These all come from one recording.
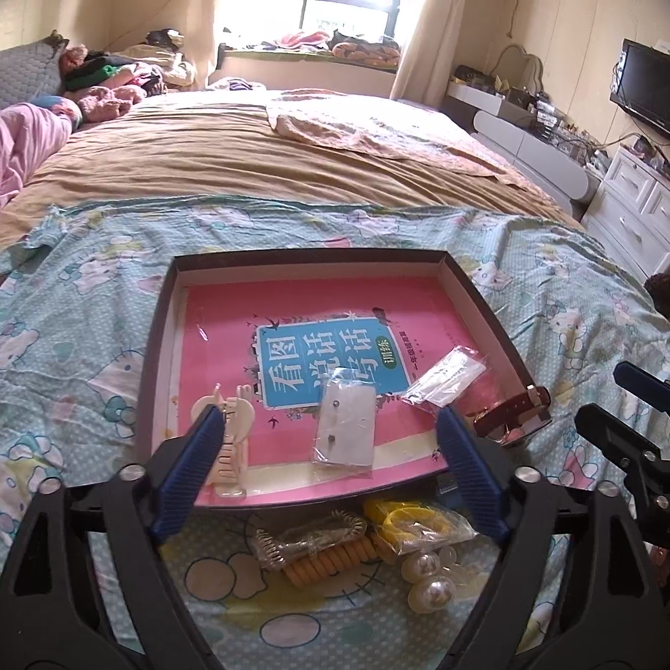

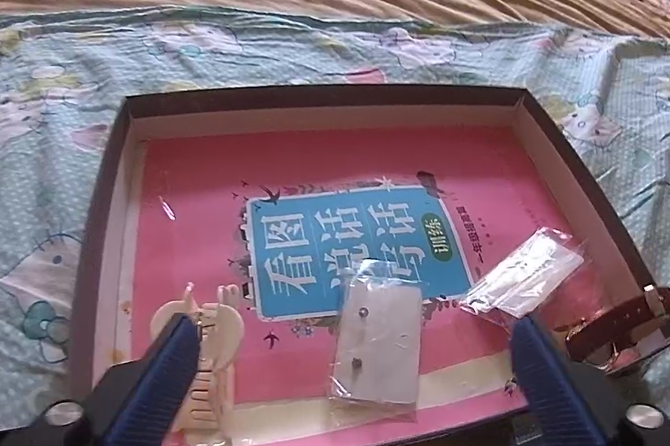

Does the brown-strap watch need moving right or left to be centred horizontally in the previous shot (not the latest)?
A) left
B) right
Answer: A) left
